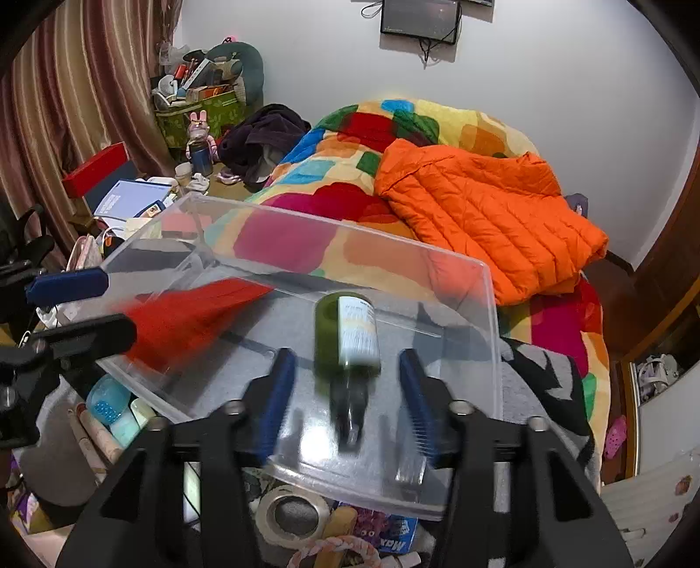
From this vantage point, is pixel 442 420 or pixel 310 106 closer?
pixel 442 420

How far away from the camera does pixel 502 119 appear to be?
111.1 centimetres

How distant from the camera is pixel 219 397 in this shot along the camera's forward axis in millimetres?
163

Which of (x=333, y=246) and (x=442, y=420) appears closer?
(x=442, y=420)

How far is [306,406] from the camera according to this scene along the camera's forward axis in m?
0.167

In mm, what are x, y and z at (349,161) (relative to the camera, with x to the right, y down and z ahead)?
(14, -304, 589)

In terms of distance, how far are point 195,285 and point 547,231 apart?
0.496m

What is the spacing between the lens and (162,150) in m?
1.322

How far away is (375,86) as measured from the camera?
1239mm

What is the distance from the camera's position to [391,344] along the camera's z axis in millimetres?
207

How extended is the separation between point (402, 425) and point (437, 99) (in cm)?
163.0

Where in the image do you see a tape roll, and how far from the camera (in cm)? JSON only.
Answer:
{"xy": [292, 514], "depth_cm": 9.9}

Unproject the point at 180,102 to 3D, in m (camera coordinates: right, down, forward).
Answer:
(-1.003, -1.152, 1.130)

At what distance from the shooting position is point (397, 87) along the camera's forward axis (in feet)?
3.942

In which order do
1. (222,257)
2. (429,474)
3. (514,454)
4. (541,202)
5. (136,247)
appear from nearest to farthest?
(514,454), (429,474), (136,247), (222,257), (541,202)

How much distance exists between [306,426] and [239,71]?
187.2 centimetres

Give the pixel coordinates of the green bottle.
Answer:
(348, 334)

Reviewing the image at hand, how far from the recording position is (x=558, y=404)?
0.500ft

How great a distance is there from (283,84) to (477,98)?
119.0 cm
